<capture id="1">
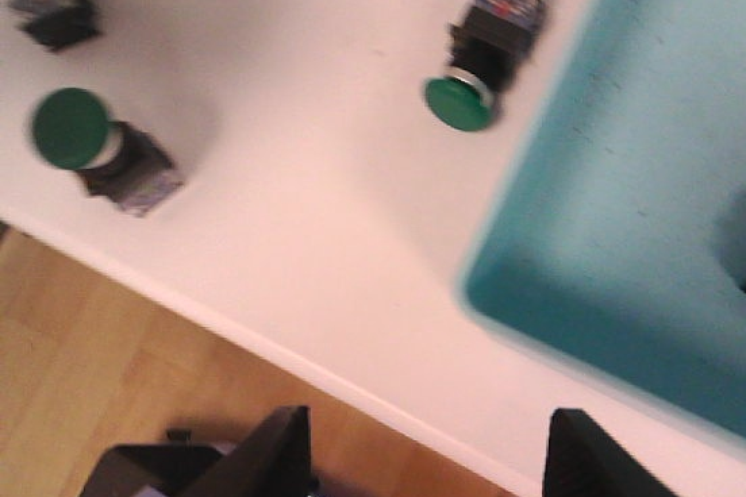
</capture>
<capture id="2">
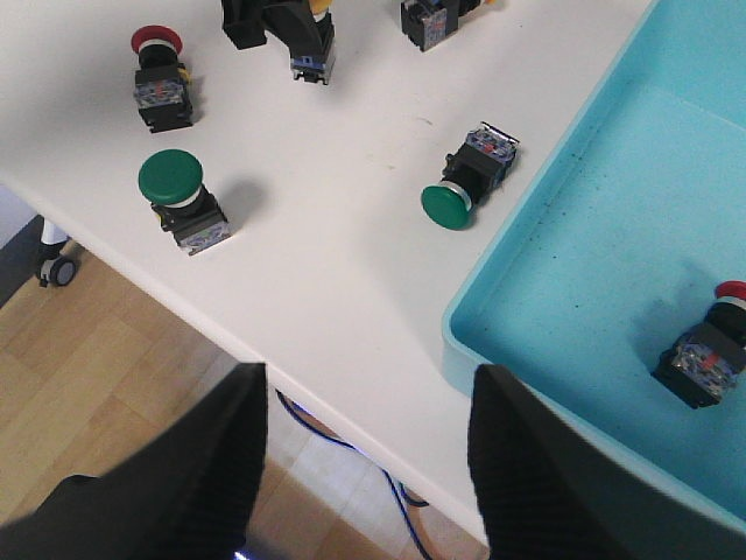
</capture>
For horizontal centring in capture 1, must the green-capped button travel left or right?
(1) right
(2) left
1
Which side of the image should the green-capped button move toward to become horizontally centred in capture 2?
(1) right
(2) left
1
